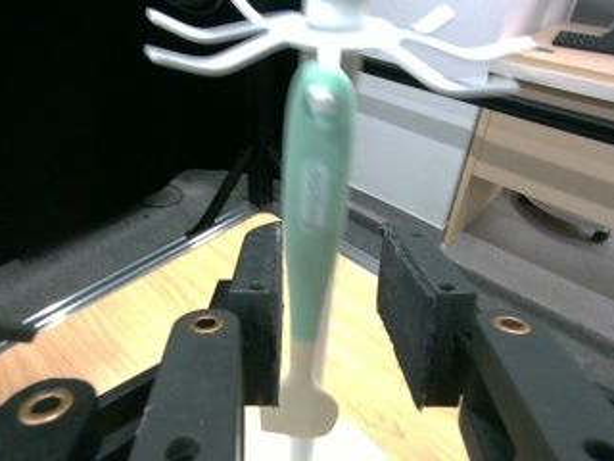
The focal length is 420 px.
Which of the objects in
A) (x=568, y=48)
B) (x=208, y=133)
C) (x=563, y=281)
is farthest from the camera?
(x=208, y=133)

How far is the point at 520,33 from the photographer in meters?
1.343

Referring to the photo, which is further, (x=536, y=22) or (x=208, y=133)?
(x=208, y=133)

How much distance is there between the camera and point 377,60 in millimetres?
1205

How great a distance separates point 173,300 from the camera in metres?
0.588

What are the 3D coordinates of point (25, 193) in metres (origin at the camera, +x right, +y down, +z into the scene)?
(-0.893, -0.119, 1.295)

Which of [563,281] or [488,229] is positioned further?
[488,229]

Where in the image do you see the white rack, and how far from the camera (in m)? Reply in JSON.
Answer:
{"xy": [327, 29], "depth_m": 0.122}

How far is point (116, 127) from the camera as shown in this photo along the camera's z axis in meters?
1.450

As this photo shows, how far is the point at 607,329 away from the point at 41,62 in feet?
6.432

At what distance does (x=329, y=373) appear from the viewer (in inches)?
19.98

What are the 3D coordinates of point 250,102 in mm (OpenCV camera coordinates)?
(-211, -475, 1550)

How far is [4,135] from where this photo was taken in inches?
46.06

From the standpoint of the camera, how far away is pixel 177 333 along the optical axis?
0.065 meters

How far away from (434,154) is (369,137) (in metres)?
0.282

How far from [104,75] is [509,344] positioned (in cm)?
153.2

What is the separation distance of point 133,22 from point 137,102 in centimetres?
26.6

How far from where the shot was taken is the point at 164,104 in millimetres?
1570
